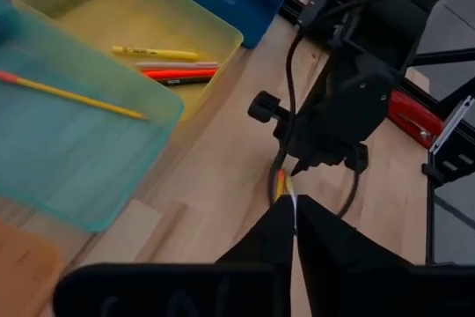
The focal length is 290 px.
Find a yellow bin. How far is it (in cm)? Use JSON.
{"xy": [163, 25], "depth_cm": 49.5}
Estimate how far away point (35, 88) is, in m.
0.353
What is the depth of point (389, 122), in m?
0.658
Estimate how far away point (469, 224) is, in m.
2.038
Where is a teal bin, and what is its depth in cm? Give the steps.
Pixel: (73, 152)
Opposite edges: (9, 197), (93, 50)
Size in pixels = sqrt((93 - 9)^2 + (197 - 50)^2) = 169 px
Real size ≈ 19.1 cm
Depth = focal length * real size / size in pixels = 290 * 19.1 / 169 = 32.8 cm
